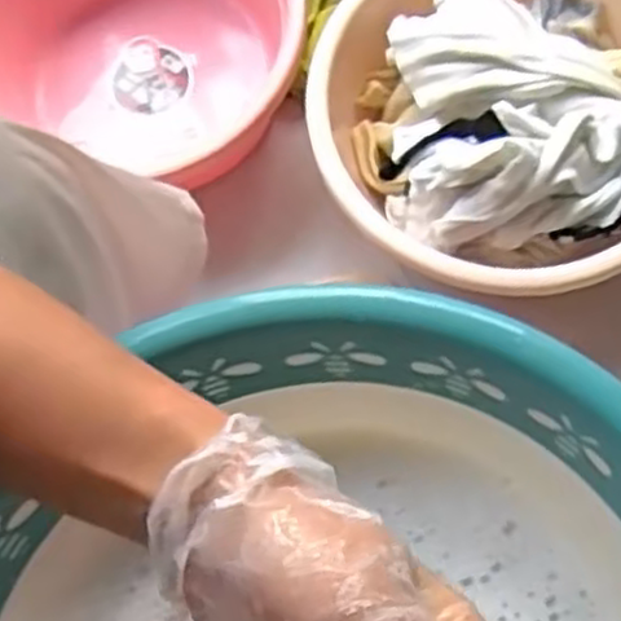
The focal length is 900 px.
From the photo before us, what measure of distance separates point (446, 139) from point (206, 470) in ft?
1.604

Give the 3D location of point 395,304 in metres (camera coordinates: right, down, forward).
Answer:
(0.038, -0.002, 0.395)

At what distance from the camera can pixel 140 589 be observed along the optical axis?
0.448 m

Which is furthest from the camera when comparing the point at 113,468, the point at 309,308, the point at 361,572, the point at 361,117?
the point at 361,117

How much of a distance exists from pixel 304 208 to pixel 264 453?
0.637 meters

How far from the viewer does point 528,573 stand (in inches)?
16.83

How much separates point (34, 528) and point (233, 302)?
5.52 inches

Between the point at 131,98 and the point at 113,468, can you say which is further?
the point at 131,98

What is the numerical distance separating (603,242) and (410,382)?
33.2cm

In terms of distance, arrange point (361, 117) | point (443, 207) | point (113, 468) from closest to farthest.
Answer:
1. point (113, 468)
2. point (443, 207)
3. point (361, 117)

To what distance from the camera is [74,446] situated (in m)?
0.278

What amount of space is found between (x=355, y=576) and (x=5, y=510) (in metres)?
0.222

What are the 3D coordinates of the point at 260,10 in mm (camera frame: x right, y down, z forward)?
(-44, -289, 904)

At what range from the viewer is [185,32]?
932 millimetres

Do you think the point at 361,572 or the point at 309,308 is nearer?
the point at 361,572

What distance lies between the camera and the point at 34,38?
0.915 metres

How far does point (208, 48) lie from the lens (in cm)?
94.0

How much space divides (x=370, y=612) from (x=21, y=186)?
223 millimetres

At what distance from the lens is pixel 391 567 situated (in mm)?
243

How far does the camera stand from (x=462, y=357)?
39.2 cm

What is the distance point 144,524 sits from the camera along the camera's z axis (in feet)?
0.920

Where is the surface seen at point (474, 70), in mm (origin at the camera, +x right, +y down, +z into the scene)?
(130, -188, 707)
